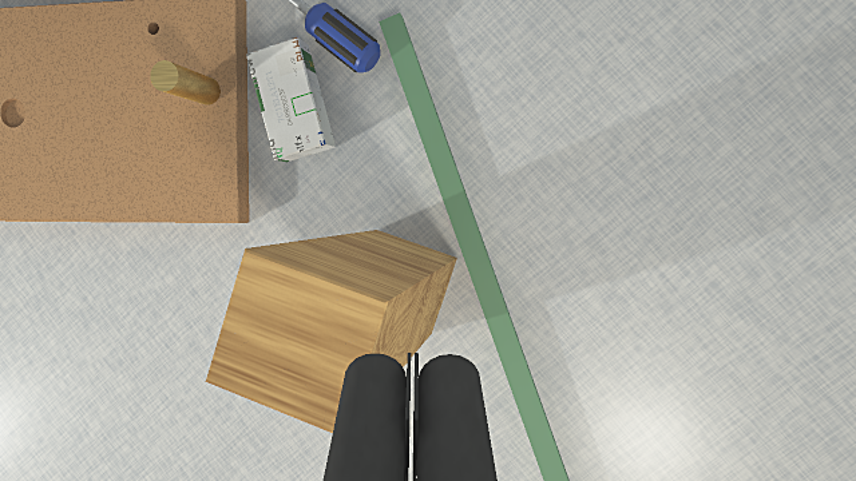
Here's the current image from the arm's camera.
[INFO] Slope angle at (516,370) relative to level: 0°
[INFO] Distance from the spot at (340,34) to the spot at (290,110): 4.9 centimeters
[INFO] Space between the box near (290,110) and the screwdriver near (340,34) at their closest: 0.5 centimeters
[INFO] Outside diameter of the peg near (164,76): 1.6 centimeters
